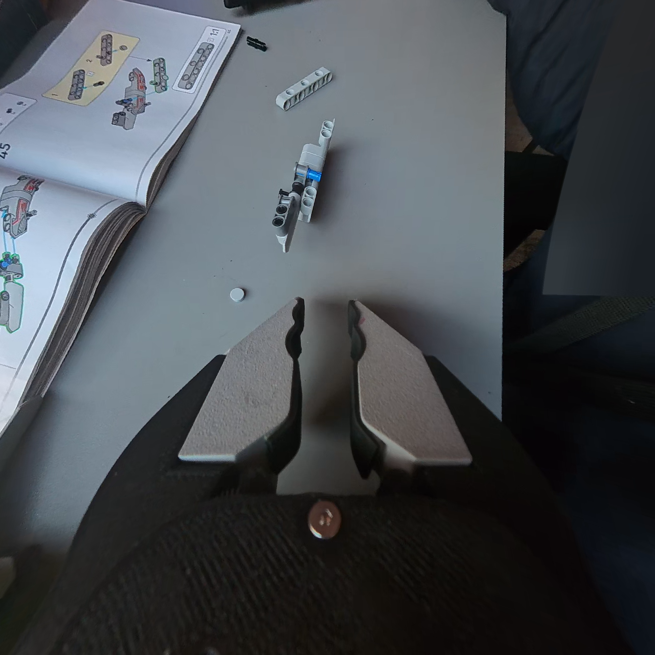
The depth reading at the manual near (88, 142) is 17.9 cm.
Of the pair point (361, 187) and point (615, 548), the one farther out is point (361, 187).
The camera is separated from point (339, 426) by 14.6 cm.
